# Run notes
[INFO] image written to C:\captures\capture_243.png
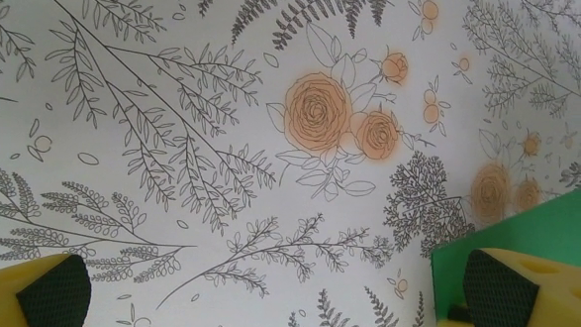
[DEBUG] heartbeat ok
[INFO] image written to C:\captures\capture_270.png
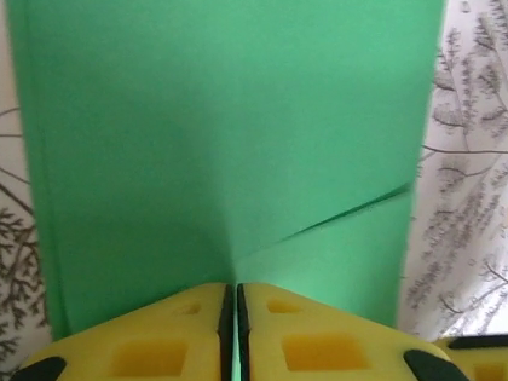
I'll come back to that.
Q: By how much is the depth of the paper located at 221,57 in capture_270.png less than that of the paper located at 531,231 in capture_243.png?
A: 19.7 cm
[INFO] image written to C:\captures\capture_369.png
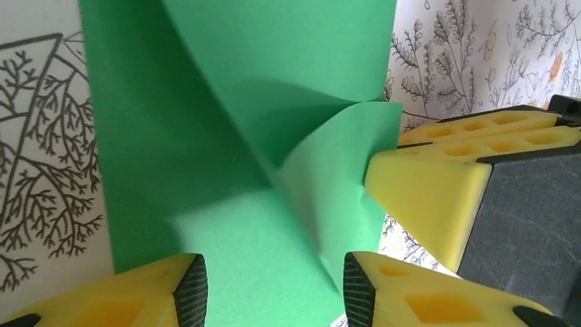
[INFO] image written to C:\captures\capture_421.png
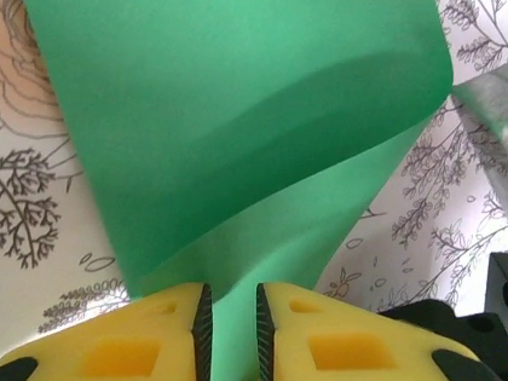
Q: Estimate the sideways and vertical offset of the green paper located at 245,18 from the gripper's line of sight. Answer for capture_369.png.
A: left by 0.7 cm, up by 5.5 cm
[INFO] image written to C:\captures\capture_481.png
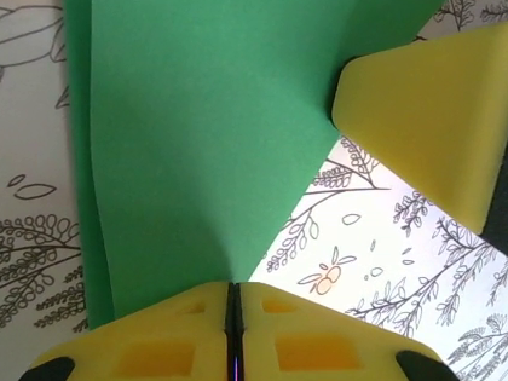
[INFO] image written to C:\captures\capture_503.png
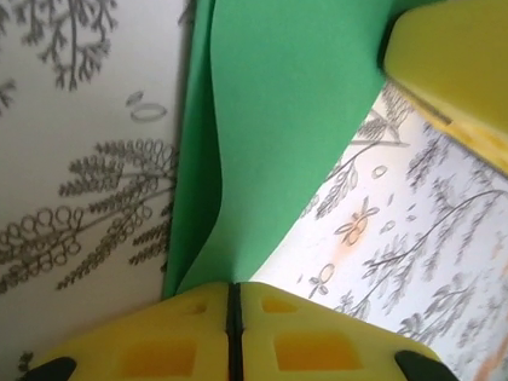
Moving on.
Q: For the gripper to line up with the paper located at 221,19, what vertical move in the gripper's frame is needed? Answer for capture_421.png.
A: up by 5.0 cm
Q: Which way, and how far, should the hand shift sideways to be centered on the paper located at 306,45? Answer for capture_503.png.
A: right by 1.4 cm
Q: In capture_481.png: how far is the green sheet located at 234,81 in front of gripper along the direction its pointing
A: 1.5 cm
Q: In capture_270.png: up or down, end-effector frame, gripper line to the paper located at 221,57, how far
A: up by 4.8 cm
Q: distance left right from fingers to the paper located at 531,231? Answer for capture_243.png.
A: right by 18.9 cm
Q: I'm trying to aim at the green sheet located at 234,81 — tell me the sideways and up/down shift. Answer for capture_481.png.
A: left by 0.0 cm, up by 4.1 cm
